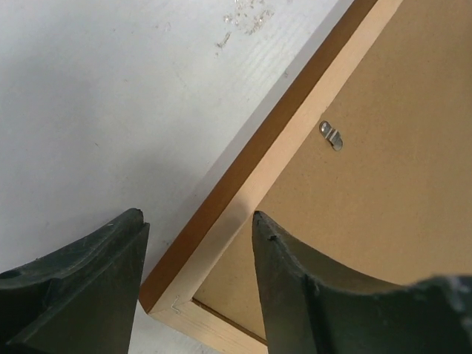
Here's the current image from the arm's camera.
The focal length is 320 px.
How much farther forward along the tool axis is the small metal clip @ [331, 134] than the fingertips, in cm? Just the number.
5.9
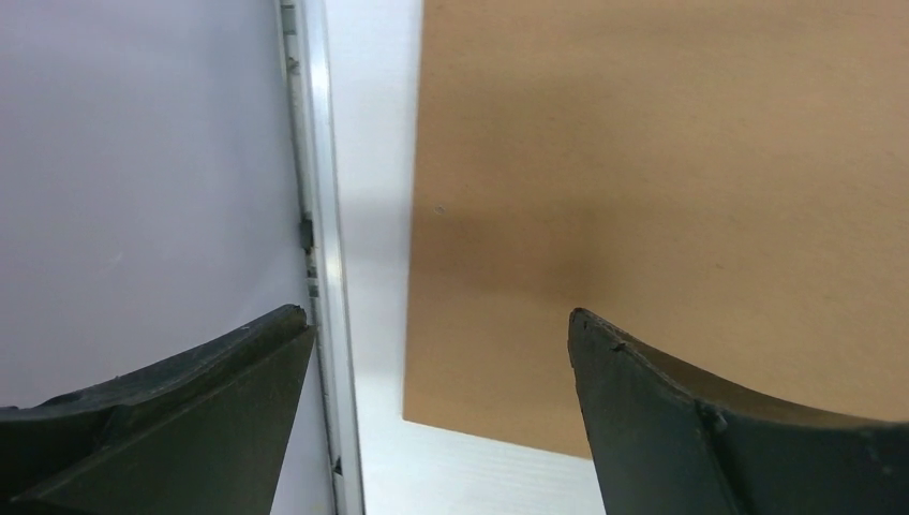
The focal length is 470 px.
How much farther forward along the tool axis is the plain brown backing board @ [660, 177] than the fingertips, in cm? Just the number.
5.4
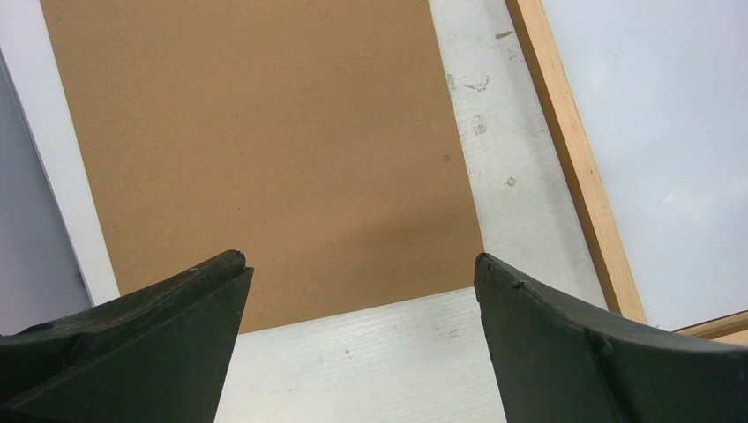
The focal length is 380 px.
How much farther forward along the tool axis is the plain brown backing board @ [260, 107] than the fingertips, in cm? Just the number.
17.5
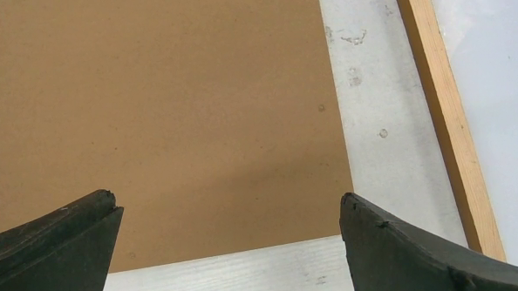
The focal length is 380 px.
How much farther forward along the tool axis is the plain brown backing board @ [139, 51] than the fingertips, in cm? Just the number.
17.5
